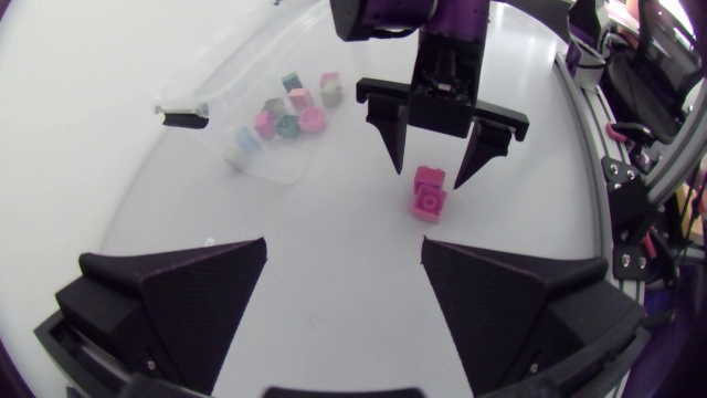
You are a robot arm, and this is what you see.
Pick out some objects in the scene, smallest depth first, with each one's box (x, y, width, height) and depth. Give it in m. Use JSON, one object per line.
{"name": "clear plastic tray", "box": [156, 0, 204, 184], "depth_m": 0.183}
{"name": "pink toy brick", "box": [255, 111, 21, 28], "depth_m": 0.256}
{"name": "pink toy brick", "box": [411, 185, 36, 38], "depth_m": 0.258}
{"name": "gray green toy brick", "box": [263, 98, 22, 23], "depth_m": 0.259}
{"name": "pink toy brick", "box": [414, 166, 31, 27], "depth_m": 0.262}
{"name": "pink toy brick", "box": [288, 88, 25, 24], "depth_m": 0.300}
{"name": "gray green toy brick", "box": [276, 115, 24, 24], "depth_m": 0.305}
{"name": "pink toy brick", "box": [298, 107, 28, 26], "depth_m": 0.353}
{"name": "gray green toy brick", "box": [321, 81, 23, 27], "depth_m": 0.374}

